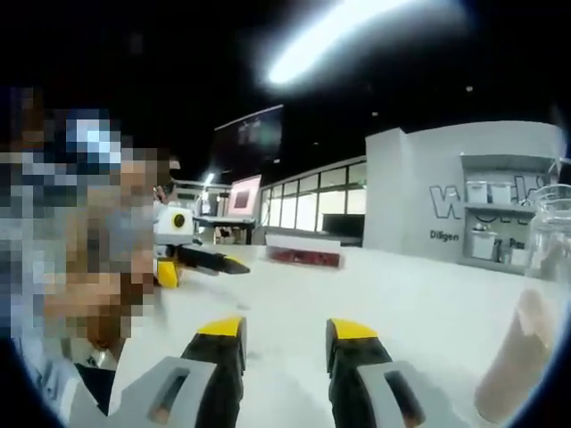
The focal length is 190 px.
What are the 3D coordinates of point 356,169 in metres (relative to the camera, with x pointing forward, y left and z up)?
(3.657, -1.479, 1.242)

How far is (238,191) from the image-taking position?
110.9 centimetres

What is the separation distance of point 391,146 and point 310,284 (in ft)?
9.388

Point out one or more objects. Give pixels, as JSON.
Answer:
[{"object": "pouch", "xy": [515, 359]}, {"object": "glass cup", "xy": [551, 228]}]

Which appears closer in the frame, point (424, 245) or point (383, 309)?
point (383, 309)

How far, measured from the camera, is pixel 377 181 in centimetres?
257.6

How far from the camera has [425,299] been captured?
0.273m

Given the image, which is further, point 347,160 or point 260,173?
point 347,160

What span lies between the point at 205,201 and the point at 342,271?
515.9cm

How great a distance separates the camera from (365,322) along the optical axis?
0.215m

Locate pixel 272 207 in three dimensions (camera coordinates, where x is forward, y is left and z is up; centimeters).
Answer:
(564.0, 42.7, 63.3)

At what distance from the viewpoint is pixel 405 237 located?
7.438 feet

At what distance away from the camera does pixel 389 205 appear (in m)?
2.410

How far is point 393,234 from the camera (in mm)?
2350

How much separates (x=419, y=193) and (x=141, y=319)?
296.9 centimetres

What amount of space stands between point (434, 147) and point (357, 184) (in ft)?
6.145

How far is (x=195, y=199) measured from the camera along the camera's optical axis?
4.858m

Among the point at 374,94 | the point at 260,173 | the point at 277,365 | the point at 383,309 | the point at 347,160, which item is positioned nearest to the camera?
the point at 277,365
